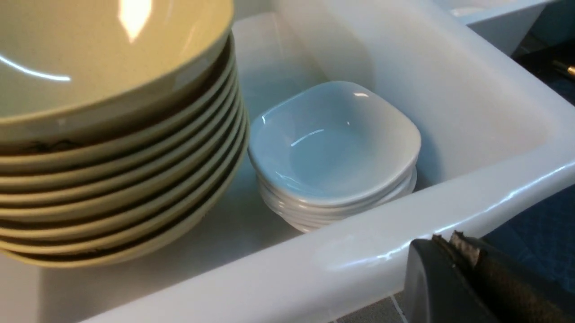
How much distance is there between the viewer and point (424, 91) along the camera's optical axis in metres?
0.325

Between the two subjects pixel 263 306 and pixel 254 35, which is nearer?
pixel 263 306

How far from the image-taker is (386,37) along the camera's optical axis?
354 mm

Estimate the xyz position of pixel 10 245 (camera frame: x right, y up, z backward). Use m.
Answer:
(-0.156, -0.044, -0.228)

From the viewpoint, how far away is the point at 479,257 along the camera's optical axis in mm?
102

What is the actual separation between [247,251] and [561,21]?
0.449 metres

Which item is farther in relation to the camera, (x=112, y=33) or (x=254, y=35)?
(x=254, y=35)

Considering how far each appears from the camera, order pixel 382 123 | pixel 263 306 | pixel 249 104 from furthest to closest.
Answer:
pixel 249 104
pixel 382 123
pixel 263 306

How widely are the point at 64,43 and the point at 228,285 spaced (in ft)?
0.966

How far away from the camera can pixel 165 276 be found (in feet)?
1.116

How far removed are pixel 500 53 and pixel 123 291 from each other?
33.4 cm

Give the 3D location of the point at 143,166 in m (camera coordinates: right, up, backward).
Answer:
(-0.077, 0.000, -0.216)

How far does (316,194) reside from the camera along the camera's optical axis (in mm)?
287

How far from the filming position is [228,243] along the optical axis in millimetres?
354

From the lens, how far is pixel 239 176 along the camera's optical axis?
1.324 feet

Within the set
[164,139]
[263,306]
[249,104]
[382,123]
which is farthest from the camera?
[249,104]

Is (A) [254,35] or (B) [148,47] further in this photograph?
(A) [254,35]

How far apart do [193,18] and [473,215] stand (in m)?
0.250

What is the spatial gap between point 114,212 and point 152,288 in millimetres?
139

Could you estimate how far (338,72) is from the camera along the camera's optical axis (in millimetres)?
468

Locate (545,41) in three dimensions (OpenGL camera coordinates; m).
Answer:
(0.313, 0.153, -0.498)

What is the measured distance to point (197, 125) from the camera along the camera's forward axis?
0.786ft

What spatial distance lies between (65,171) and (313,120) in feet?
0.661
